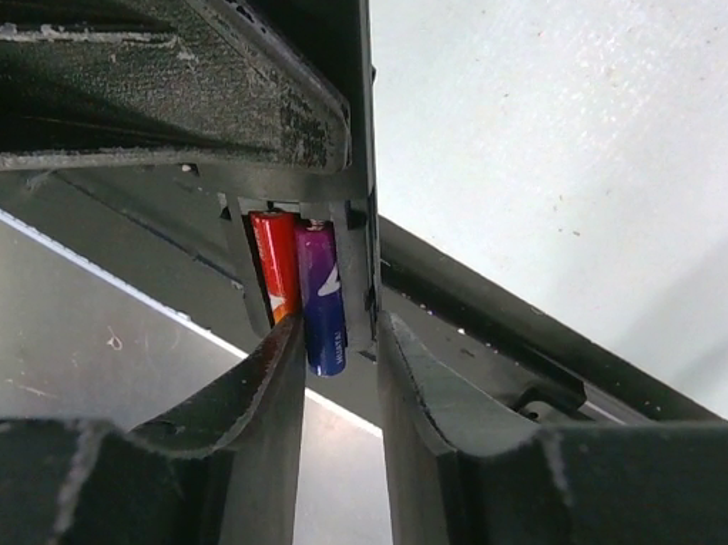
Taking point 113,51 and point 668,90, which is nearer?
point 113,51

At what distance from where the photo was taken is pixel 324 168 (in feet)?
0.34

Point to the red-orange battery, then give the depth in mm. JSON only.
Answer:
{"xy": [271, 265], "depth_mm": 132}

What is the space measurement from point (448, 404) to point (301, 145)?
5.1 cm

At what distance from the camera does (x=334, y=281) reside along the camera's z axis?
0.13 m

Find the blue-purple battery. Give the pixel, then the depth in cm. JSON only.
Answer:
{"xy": [321, 289], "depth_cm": 13.3}

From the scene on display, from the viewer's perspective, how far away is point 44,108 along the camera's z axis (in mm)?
101

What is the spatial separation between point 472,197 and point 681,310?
14.3 cm

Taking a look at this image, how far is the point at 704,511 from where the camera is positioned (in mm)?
32

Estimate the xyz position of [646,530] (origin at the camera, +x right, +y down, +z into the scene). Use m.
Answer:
(0.016, 0.014, 0.032)

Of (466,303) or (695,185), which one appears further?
(466,303)

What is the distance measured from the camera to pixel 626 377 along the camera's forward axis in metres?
0.38

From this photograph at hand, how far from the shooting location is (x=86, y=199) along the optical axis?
0.39 m

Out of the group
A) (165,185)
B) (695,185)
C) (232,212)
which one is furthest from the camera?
(165,185)

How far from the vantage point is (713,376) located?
35.7 centimetres

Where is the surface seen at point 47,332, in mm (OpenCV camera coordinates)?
(-279, 53, 479)

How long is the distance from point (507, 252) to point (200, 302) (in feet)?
0.74

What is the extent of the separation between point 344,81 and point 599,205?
0.25 metres

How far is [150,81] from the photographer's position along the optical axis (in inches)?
3.74
